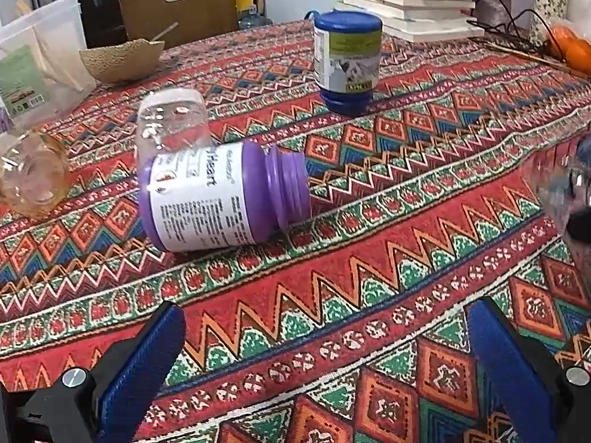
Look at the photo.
1. Can I get the width of the purple bottle?
1. 3.3 cm 2. 5.8 cm
2.
2. Any idea how far the purple bottle located at (237, 192) is from the white label located at (196, 187)?
1. 4.7 cm 2. 2.3 cm
2.
3. Checking: how far is the purple bottle from my camera right now?
1. 18.3 cm 2. 28.4 cm 3. 11.8 cm
1.
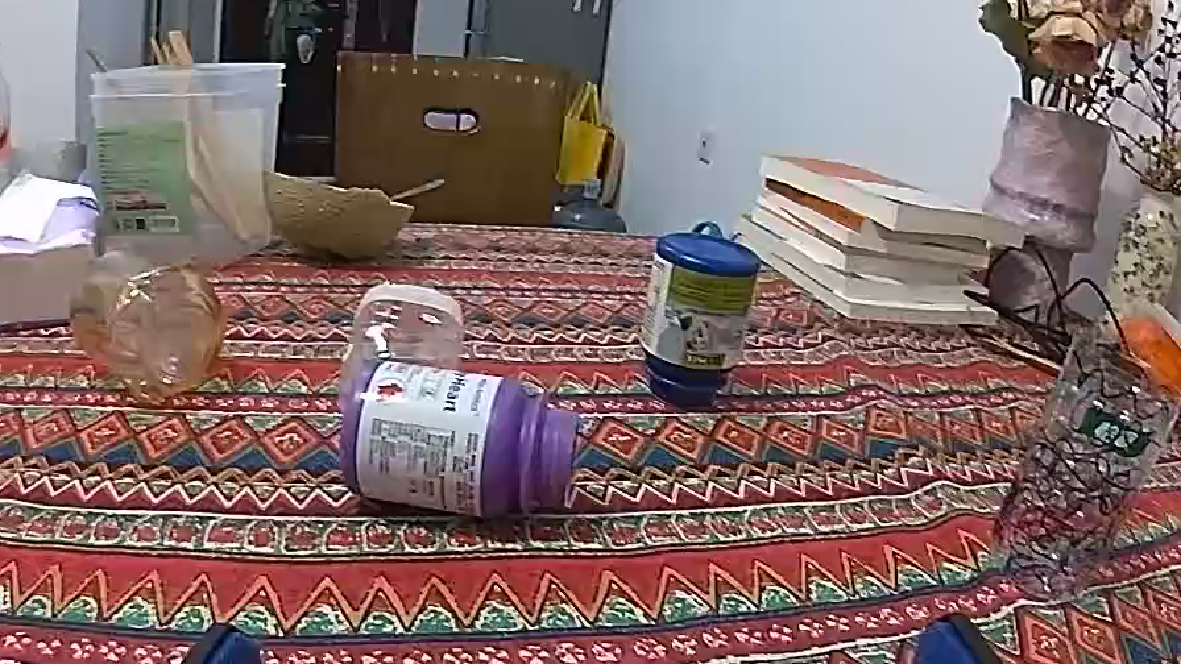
4. Any idea how far the blue-lidded jar located at (705, 279) is from the plastic tub located at (185, 142)?
1. 18.2 cm 2. 45.9 cm 3. 28.9 cm
2.
5. Checking: how far is the plastic tub located at (185, 142) from my camera right now?
1. 36.8 cm 2. 60.3 cm 3. 98.7 cm 4. 22.5 cm
2.
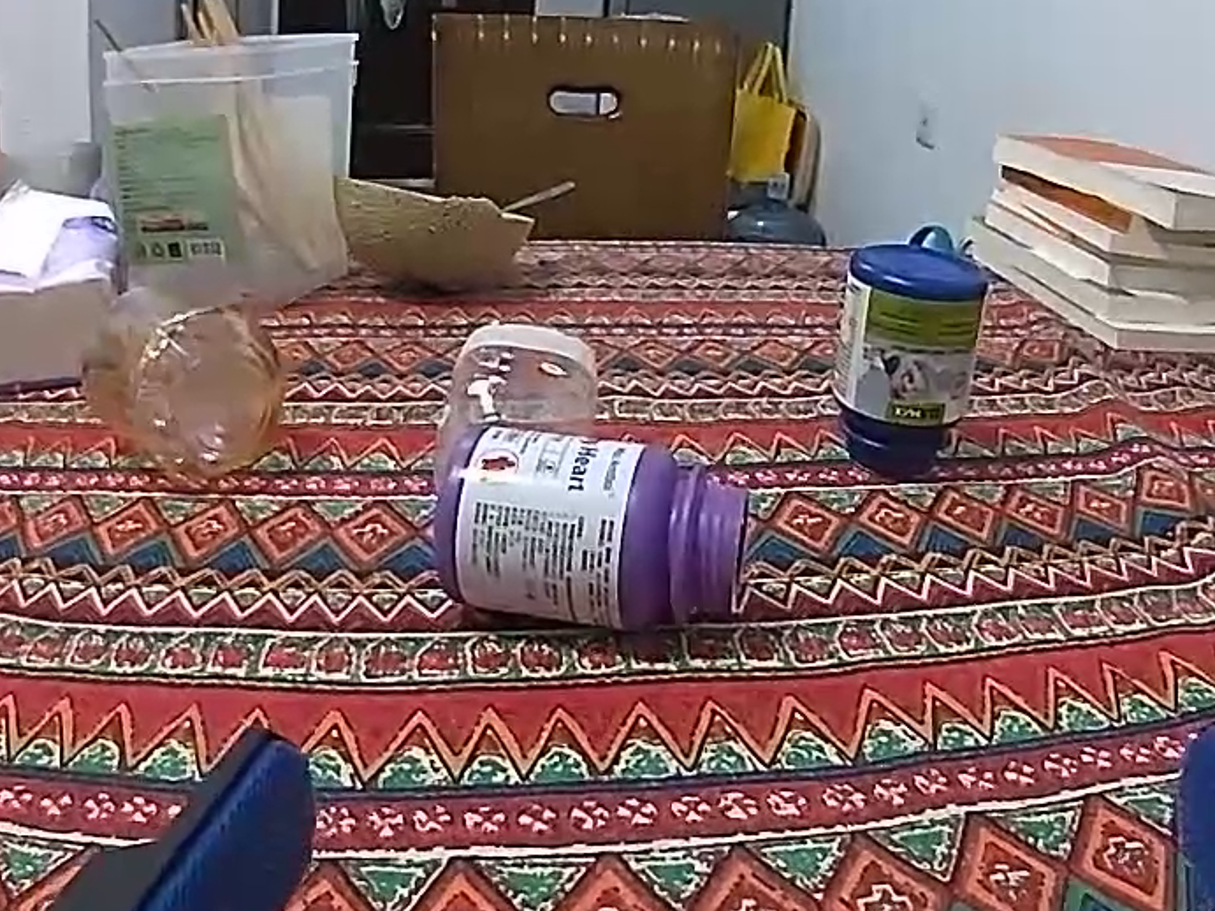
6. Any idea how far the purple bottle located at (552, 523) is from the blue-lidded jar located at (913, 301)?
1. 19.4 cm 2. 9.3 cm
1.
7. Checking: how far is the purple bottle from my camera right now?
1. 33.5 cm 2. 66.3 cm
1.
